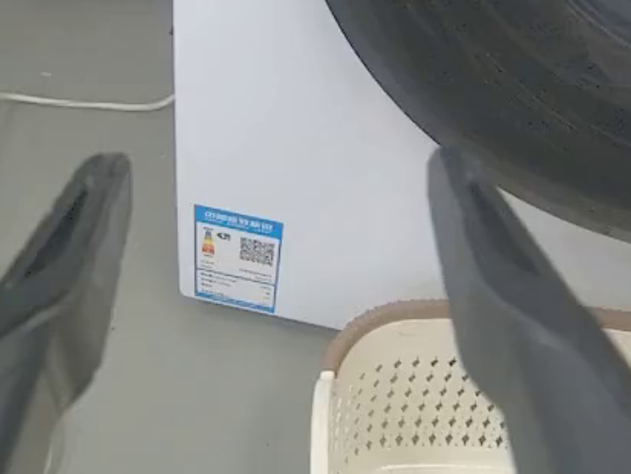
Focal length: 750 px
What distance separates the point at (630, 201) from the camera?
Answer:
approximately 42.9 cm
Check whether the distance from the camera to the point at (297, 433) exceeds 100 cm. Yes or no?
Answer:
no
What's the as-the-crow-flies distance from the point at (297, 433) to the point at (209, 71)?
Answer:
approximately 29.6 cm
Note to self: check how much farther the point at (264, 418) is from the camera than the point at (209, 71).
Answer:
approximately 13.3 cm
